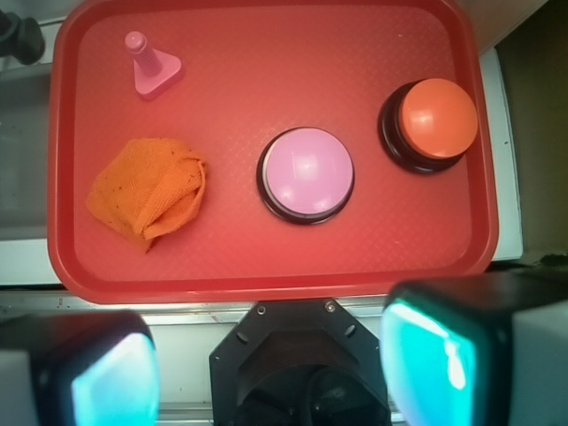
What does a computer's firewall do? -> Filters network traffic to block unwanted connections
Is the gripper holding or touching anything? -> No, the gripper is open and isn't holding anything.
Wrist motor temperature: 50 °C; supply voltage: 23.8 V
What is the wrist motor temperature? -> The wrist motor temperature is 50 °C.
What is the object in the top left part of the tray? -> It is a small pink plastic piece with a triangular base and a rounded knob on top.
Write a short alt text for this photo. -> Robot gripper above a tray of small objects
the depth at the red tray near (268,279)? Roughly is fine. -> Approx. 28 cm
